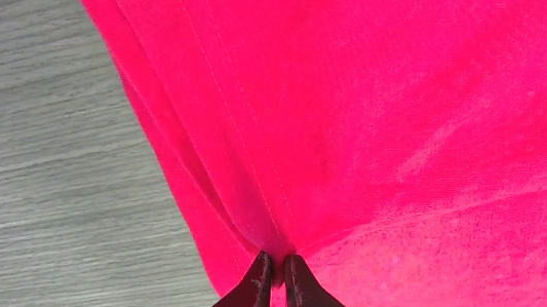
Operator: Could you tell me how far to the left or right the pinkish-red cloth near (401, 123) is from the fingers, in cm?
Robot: 4.0 centimeters to the right
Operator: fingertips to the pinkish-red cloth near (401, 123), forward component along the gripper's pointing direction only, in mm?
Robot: About 23 millimeters
